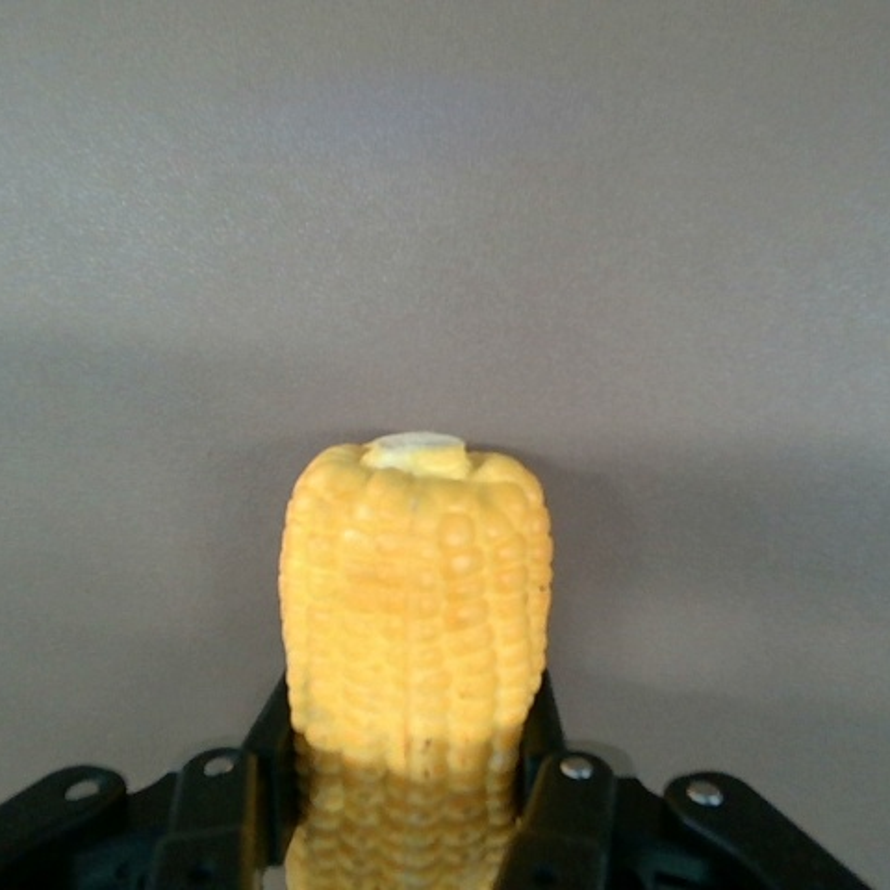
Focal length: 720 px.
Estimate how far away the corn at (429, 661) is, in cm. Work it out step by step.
True size ≈ 4.7 cm
Edges: (288, 661), (544, 661)
Size in pixels = 544 - 288 = 256 px
Distance = focal length × true size / size in pixels = 720 × 4.7 / 256 = 13.2 cm
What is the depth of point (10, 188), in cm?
15.4
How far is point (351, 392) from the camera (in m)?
0.16
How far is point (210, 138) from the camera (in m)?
0.15
